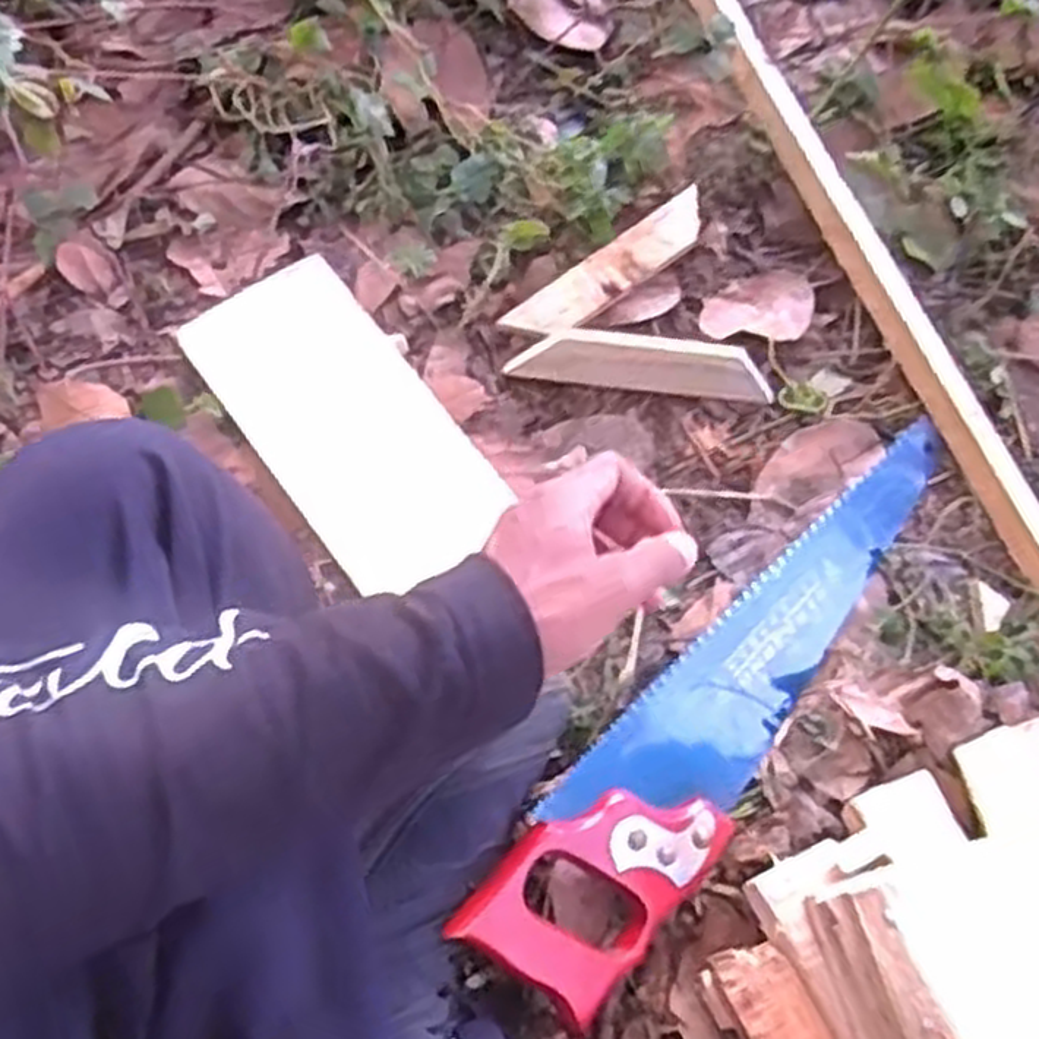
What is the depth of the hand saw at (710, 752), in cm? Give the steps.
Endpoints: (936, 434), (518, 975)
Real size ~ 38.3 cm
Size in pixels = sqrt((936 - 518)**2 + (975 - 434)**2) = 684 px
Focal length ~ 1090 px
Distance = focal length * real size / size in pixels = 1090 * 38.3 / 684 = 61.0 cm
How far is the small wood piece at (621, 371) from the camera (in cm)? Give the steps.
Endpoints: (507, 363), (773, 392)
Real size ~ 17.2 cm
Size in pixels = sqrt((773 - 507)**2 + (392 - 363)**2) = 268 px
Distance = focal length * real size / size in pixels = 1090 * 17.2 / 268 = 70.0 cm
